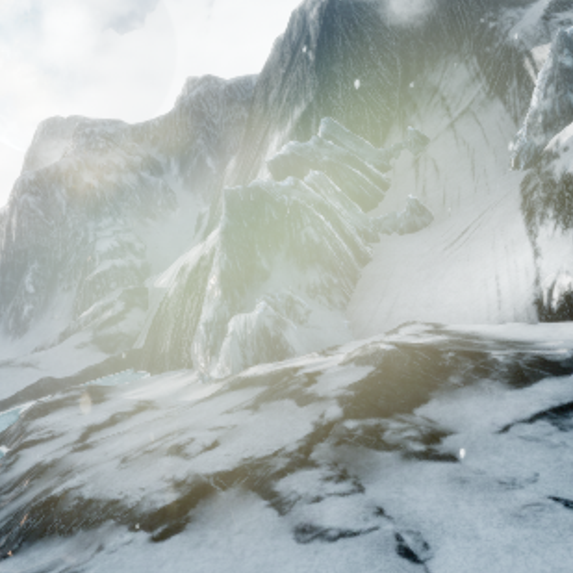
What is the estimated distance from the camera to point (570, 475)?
8.89 m

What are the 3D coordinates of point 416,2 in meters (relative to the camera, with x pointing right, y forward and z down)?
(9.61, 43.76, -21.20)

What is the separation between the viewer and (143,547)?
917 cm

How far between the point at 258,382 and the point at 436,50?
106 feet

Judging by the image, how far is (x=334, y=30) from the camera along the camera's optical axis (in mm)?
43444

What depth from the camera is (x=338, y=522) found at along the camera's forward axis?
868cm

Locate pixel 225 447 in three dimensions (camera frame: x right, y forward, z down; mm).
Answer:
(-1223, 11615, 2829)

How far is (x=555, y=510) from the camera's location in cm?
802

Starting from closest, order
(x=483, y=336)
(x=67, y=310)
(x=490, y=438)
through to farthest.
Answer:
(x=490, y=438), (x=483, y=336), (x=67, y=310)

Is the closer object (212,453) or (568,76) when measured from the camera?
(212,453)

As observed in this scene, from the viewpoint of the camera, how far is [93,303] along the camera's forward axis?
178 feet

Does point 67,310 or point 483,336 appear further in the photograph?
point 67,310

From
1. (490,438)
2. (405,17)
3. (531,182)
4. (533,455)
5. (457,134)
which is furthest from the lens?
(405,17)

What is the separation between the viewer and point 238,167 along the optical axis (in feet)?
156

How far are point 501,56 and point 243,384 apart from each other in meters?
28.4

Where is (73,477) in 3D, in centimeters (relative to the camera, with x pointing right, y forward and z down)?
(-440, 1243, 381)

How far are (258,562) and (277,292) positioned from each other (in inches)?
658

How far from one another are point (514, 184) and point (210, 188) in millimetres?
50124

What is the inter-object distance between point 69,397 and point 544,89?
23981mm

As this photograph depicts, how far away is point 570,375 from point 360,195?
2153 centimetres

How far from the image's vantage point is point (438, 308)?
21.8 m

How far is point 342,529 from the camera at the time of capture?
849 cm
